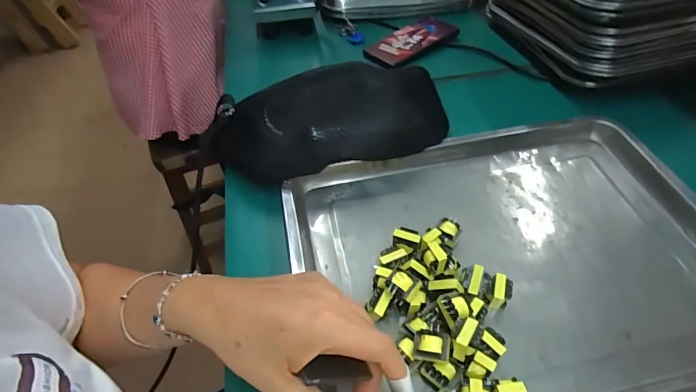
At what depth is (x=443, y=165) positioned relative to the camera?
0.429 metres

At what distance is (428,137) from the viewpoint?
16.78 inches

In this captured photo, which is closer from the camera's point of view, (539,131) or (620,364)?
(620,364)

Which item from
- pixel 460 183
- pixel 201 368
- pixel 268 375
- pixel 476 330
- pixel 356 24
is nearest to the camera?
pixel 268 375

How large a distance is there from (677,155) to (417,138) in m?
0.343

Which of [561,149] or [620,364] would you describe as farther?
[561,149]

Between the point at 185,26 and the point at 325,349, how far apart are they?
2.440 feet

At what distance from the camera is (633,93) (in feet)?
1.739

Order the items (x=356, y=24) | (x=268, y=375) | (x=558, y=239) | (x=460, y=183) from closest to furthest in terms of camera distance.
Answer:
(x=268, y=375), (x=558, y=239), (x=460, y=183), (x=356, y=24)

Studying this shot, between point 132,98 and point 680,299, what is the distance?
2.939ft

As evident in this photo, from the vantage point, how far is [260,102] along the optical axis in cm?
42.3

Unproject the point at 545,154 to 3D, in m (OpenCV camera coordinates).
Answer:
(0.226, -0.047, 0.437)

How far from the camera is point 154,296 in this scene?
12.08 inches

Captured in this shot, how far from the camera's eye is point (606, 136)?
0.444 meters

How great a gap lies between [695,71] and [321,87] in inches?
19.69

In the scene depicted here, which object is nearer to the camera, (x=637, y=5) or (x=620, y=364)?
(x=620, y=364)

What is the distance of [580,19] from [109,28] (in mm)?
774

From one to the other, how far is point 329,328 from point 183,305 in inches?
3.98

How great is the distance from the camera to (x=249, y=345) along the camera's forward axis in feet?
0.738

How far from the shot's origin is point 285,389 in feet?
0.751

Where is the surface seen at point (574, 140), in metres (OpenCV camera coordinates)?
(0.266, -0.064, 0.446)

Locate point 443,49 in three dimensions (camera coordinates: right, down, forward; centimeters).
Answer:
(15.4, -23.7, 62.4)

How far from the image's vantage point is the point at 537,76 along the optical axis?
1.873ft
